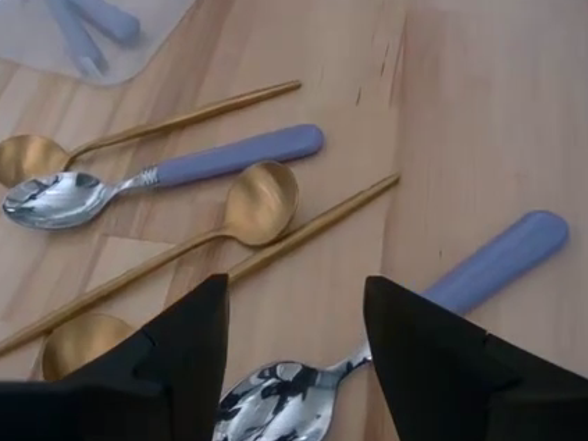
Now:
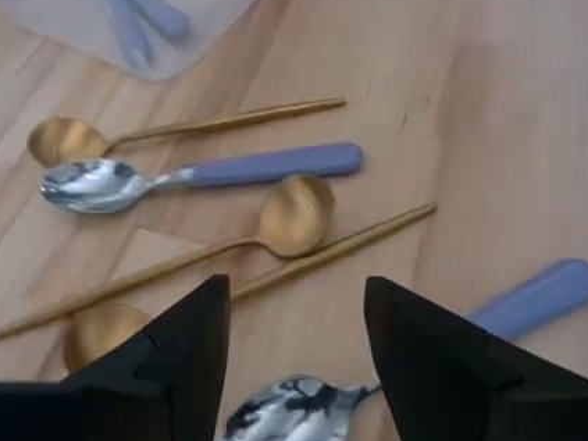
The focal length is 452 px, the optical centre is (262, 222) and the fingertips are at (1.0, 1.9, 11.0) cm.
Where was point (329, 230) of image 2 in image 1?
[294, 214]
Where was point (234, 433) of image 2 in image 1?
[217, 427]
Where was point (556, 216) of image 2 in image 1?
[518, 171]
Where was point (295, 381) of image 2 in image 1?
[272, 369]
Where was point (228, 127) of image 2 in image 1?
[187, 124]
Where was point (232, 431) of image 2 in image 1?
[216, 426]
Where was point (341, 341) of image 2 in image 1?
[318, 322]
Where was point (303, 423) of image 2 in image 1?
[283, 410]
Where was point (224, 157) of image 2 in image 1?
[185, 155]
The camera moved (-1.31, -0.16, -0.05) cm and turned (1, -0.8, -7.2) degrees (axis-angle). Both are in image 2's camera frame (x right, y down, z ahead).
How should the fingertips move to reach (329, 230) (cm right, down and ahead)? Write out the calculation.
Same point in image 1: (294, 214)
Lens distortion: small
With the camera's turn undone = (294, 214) rotated by (-1, 0.8, 7.2) degrees = (301, 226)
Shift in x = 301 - 329 = -28 px
Pixels from centre = 301 - 262 = 39 px
Depth = (focal length * move right - pixels from centre * move ahead) / shift = (452 * (-1.31) - 39 * (-0.05)) / (-28) = (-592.12 - (-1.95)) / (-28) = -590.17 / (-28) = 21.1 cm
Right of the camera = (x - centre x) * depth / focal length = (329 - 262) * 21.1 / 452 = 3.1 cm
Down from the camera = (y - centre y) * depth / focal length = (230 - 222) * 21.1 / 452 = 0.4 cm
From the fingertips = (right, down, depth) - fingertips = (3.1, 0.4, 21.1) - (1.0, 1.9, 11.0) = (2.1, -1.5, 10.1) cm
Would closing now pinch that exact spot? no
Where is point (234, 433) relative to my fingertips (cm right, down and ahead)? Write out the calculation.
Same point in image 1: (217, 427)
Lens distortion: small
With the camera's turn undone = (217, 427) rotated by (-1, 0.8, 7.2) degrees = (197, 429)
Shift in x = 197 - 234 = -37 px
Pixels from centre = 197 - 262 = -65 px
Depth = (focal length * move right - pixels from centre * move ahead) / shift = (452 * (-1.31) - (-65) * (-0.05)) / (-37) = (-592.12 - 3.25) / (-37) = -595.37 / (-37) = 16.1 cm
Right of the camera = (x - centre x) * depth / focal length = (234 - 262) * 16.1 / 452 = -1.0 cm
Down from the camera = (y - centre y) * depth / focal length = (433 - 222) * 16.1 / 452 = 7.5 cm
From the fingertips = (right, down, depth) - fingertips = (-1.0, 7.5, 16.1) - (1.0, 1.9, 11.0) = (-2.0, 5.6, 5.1) cm
Would closing now pinch that exact spot? no
